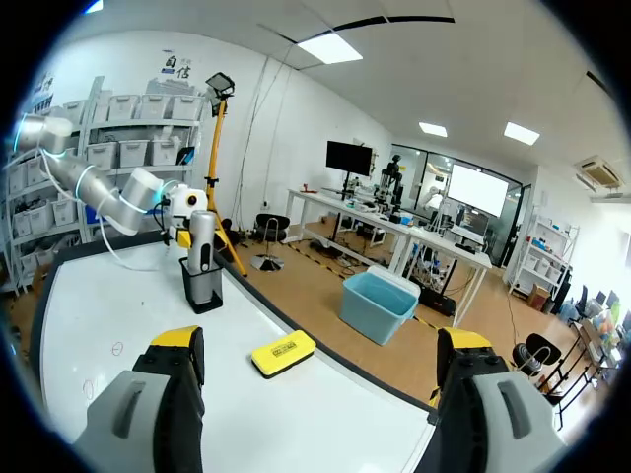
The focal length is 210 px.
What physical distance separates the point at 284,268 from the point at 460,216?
1.924 meters

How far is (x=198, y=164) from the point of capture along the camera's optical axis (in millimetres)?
2027

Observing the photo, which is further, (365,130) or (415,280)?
(365,130)

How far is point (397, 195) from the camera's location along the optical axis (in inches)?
166.80

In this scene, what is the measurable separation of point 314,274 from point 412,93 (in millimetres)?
3094

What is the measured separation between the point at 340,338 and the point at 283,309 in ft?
1.650

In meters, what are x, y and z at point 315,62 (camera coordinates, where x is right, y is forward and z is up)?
(-0.079, 2.119, 2.513)

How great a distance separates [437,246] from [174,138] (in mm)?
2418

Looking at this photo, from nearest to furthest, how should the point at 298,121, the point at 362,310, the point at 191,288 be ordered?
the point at 191,288
the point at 362,310
the point at 298,121

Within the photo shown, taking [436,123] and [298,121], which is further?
[436,123]

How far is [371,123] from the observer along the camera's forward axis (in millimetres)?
4330

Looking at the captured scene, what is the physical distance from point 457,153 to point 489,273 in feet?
10.398

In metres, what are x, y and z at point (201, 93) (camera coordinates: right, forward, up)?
(-1.288, 1.544, 1.605)

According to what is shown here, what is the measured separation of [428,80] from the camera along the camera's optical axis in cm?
187.0

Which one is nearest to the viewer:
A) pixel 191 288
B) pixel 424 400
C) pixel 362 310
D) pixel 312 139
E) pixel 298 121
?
pixel 191 288

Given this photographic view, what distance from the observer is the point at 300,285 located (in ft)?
6.403

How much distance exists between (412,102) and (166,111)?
11.837 ft

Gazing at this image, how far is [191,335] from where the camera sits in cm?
7.4

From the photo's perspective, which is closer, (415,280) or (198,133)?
(198,133)

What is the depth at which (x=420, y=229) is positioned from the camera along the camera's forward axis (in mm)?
1889

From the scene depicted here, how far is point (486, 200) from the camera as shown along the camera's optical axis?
4.819ft

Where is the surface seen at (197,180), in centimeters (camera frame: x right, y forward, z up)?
(-146.7, 209.6, 72.2)

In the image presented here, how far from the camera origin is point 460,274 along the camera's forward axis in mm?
3049
